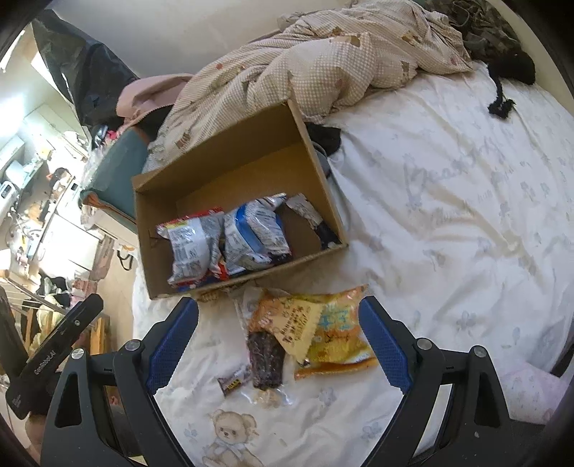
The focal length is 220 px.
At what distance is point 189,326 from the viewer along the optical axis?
0.317ft

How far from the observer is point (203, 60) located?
1099mm

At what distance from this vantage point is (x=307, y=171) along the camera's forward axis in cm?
31.2

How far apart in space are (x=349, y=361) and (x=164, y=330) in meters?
0.174

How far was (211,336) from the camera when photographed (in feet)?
0.985

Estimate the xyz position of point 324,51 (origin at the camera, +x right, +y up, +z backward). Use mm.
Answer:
(92, 371, -314)

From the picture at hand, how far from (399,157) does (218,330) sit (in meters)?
0.372

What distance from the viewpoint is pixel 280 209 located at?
317mm

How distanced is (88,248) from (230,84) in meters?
2.705

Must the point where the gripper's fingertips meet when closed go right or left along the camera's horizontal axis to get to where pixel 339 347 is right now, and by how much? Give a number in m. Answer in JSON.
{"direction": "right", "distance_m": 0.058}

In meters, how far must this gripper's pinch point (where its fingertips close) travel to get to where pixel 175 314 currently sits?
0.062

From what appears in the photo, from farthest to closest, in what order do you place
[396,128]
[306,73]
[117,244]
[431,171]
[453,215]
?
1. [117,244]
2. [306,73]
3. [396,128]
4. [431,171]
5. [453,215]

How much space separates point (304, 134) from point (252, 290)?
19.8cm

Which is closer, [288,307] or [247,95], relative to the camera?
[288,307]

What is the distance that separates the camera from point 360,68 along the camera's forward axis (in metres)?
0.309

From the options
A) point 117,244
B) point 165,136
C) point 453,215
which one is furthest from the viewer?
point 117,244

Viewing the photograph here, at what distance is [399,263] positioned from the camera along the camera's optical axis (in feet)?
0.738

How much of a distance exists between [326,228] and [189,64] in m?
1.599

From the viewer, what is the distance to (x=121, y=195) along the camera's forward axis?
562 millimetres

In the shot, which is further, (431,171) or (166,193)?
(166,193)

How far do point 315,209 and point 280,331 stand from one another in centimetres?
16.8

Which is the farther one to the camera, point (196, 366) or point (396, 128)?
point (396, 128)

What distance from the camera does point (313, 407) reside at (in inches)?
7.54

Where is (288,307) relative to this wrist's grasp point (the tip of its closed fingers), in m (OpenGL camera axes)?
(0.011, -0.037, -0.102)

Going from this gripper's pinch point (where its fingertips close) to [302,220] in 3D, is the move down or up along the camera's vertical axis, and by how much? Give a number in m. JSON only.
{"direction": "up", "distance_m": 0.062}

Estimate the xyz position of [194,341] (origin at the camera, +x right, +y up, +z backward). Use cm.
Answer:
(-13.4, -16.3, -30.8)

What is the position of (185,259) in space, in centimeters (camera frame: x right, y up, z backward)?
(-11.2, -2.5, -25.1)
